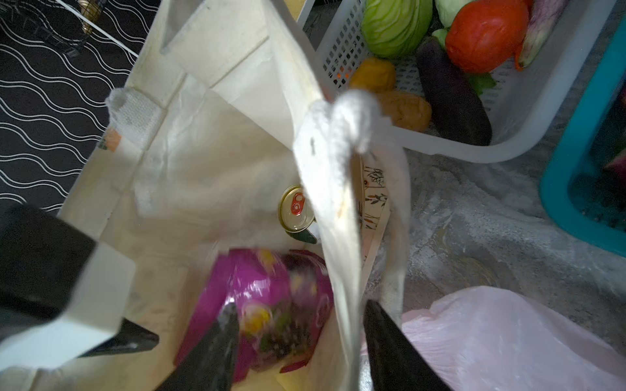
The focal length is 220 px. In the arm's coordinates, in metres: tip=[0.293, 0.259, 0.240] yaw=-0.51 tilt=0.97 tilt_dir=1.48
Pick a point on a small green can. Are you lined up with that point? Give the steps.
Small green can: pixel (296, 216)
Where the gripper would land if lowered straight down: (392, 294)
Offset right in the picture ≈ -0.072 m
Offset up in the picture ≈ 0.080 m
Picture right, in the arm's axes = (cos(yaw), sin(yaw)) = (cos(-0.51), sin(-0.51)) = (0.873, -0.488)
Picture up, in the arm's axes = (-sin(yaw), cos(yaw)) = (0.488, 0.873)
Move = offset right × picture right + offset up × picture up = -0.072 × (0.873, -0.488) + 0.080 × (0.488, 0.873) = (-0.024, 0.105) m
New position = tip + move = (0.293, 0.259) + (-0.024, 0.105) = (0.269, 0.364) m
Distance to move = √((-0.024)² + 0.105²) = 0.108 m
Lined up (within 0.02 m)? 0.108 ≥ 0.02, so no
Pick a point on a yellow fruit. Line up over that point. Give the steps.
Yellow fruit: pixel (375, 75)
Where the gripper would land if lowered straight down: (392, 294)
Offset right in the picture ≈ 0.031 m (measured parallel to the ground, though from here the point appears left of the landing spot)
Offset up in the picture ≈ 0.270 m
Picture right, in the arm's axes = (cos(yaw), sin(yaw)) = (cos(-0.51), sin(-0.51)) = (0.873, -0.488)
Picture up, in the arm's axes = (-sin(yaw), cos(yaw)) = (0.488, 0.873)
Move = offset right × picture right + offset up × picture up = 0.031 × (0.873, -0.488) + 0.270 × (0.488, 0.873) = (0.159, 0.221) m
New position = tip + move = (0.293, 0.259) + (0.159, 0.221) = (0.452, 0.480) m
Distance to move = √(0.159² + 0.221²) = 0.272 m
Lined up before moving (within 0.02 m)? 0.272 ≥ 0.02, so no
